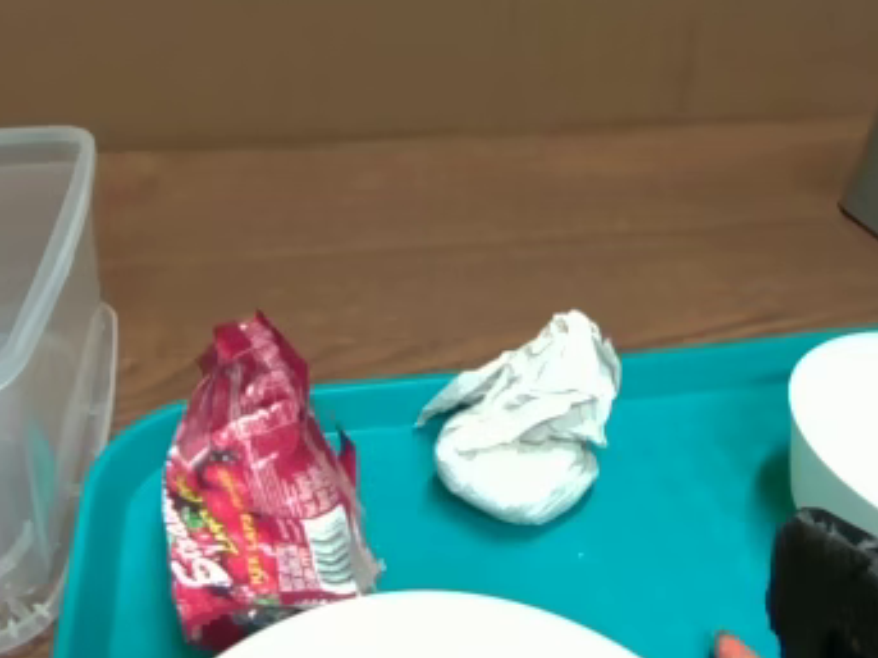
- what correction lines the end effector up with the red wrapper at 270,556? horizontal and vertical
- 3.4 centimeters to the left and 13.2 centimeters down
- How much reach is still needed along the approach axis to get level with the large round white plate at 403,646?
- ~9.6 centimeters
- Please report the left/right offset of the large round white plate at 403,646 from the gripper.
- 0.8 centimeters to the right
